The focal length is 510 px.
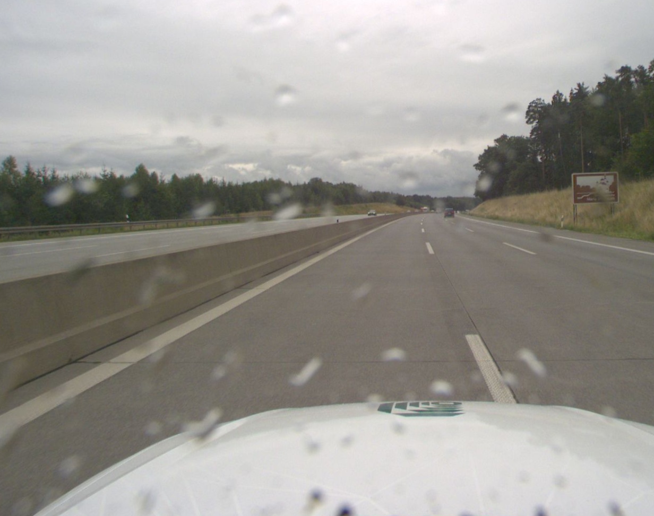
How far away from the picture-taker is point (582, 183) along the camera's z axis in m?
37.0

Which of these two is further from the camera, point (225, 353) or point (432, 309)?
point (432, 309)

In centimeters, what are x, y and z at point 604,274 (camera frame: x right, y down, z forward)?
(632, 41, 1087)

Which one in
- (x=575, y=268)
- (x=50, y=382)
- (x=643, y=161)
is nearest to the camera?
(x=50, y=382)

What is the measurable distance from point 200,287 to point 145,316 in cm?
188

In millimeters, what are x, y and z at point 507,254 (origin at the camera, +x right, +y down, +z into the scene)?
(6025, -94, 16325)

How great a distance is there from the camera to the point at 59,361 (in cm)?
572

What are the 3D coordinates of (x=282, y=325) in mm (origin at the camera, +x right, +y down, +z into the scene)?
(-513, 847, 7052)

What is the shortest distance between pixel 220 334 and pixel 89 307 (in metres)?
1.44

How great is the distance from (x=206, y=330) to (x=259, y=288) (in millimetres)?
3571

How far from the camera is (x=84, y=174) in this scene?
280 ft

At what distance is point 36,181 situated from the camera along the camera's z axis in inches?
3285

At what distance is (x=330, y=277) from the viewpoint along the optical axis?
11868 millimetres

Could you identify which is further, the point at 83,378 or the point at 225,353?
the point at 225,353

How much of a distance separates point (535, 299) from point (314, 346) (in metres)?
4.19

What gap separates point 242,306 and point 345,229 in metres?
19.5

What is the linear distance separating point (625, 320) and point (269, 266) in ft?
28.0

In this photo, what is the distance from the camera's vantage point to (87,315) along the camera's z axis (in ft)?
20.6

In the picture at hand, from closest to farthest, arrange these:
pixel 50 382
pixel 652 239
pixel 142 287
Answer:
1. pixel 50 382
2. pixel 142 287
3. pixel 652 239

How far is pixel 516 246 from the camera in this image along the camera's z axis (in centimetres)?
1926

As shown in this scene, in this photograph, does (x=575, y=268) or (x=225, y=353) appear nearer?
(x=225, y=353)

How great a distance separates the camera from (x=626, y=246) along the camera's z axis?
18174 millimetres

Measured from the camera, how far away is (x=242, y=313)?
797 centimetres
